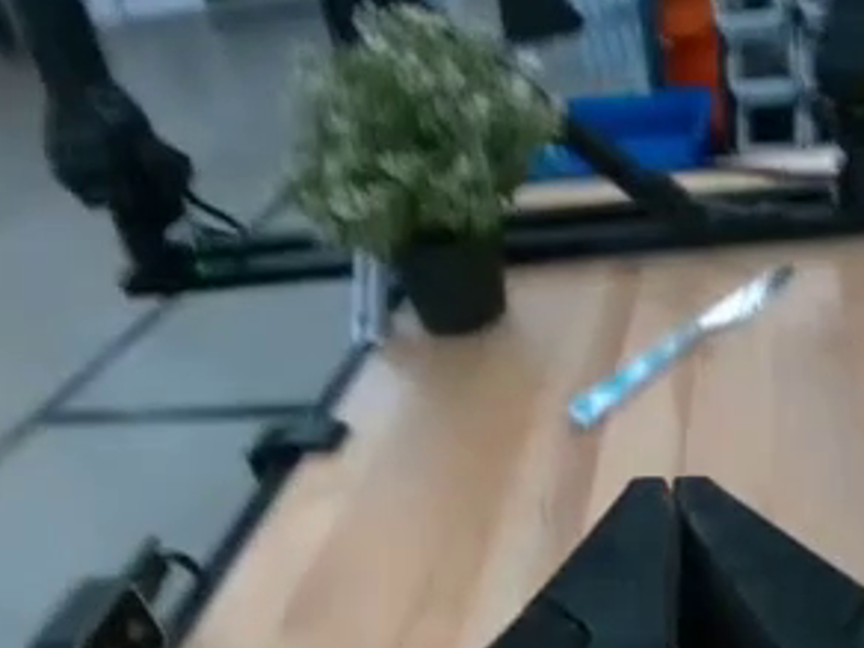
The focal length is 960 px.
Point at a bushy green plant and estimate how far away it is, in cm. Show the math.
Position in the image: (427, 122)
Edges: (345, 243), (472, 33)
Span in pixels = √((472 − 345)² + (243 − 33)²) = 245 px
True span ≈ 15.4 cm
Distance from the camera = focal length × true span / span in pixels = 960 × 15.4 / 245 = 60.3 cm
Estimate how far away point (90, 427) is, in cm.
240.1
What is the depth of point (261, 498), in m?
0.55
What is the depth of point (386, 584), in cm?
46.7
